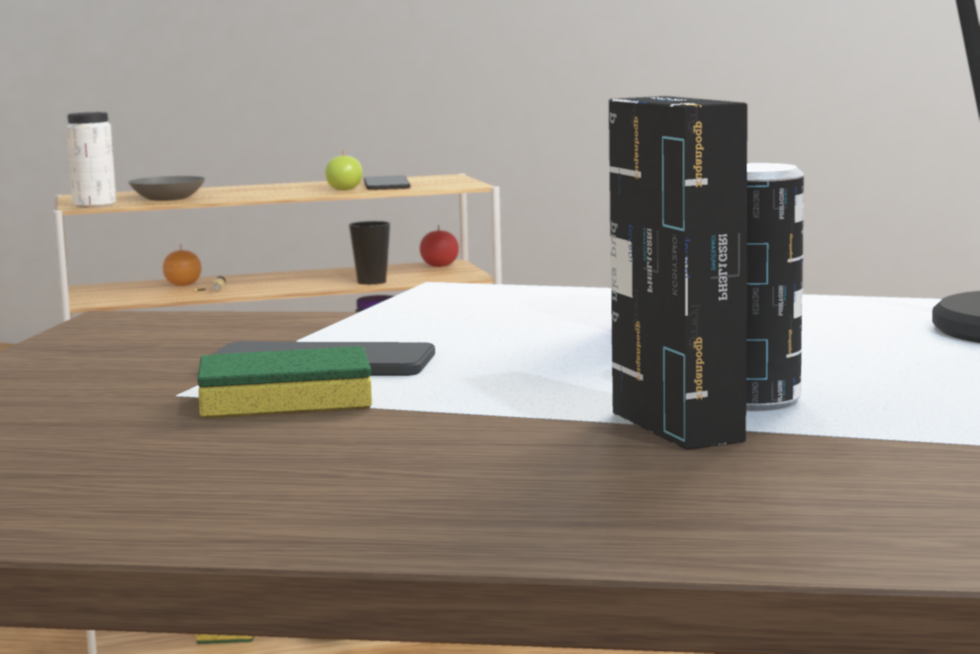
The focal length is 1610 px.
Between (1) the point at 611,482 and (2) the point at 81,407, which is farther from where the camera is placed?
(2) the point at 81,407

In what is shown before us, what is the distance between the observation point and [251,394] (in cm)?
92.0

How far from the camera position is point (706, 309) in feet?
2.68

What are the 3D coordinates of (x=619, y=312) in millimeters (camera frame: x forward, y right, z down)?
(884, 71, -8)

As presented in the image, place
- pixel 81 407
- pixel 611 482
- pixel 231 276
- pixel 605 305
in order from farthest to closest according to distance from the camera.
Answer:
pixel 231 276 > pixel 605 305 > pixel 81 407 > pixel 611 482

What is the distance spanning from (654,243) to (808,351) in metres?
0.25

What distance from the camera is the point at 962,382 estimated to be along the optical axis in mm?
956

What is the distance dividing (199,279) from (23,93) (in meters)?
2.77

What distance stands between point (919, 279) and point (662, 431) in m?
3.19

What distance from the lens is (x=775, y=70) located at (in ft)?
13.06

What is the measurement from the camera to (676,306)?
32.35 inches

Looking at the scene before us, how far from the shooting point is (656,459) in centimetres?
81.4

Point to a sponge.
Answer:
(284, 382)

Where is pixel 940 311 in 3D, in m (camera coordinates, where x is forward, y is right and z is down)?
(1.094, 0.306, -0.011)

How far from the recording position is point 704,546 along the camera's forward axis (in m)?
0.68

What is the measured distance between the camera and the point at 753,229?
88.1 cm

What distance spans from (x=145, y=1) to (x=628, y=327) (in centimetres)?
436.2

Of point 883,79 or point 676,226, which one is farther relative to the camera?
point 883,79
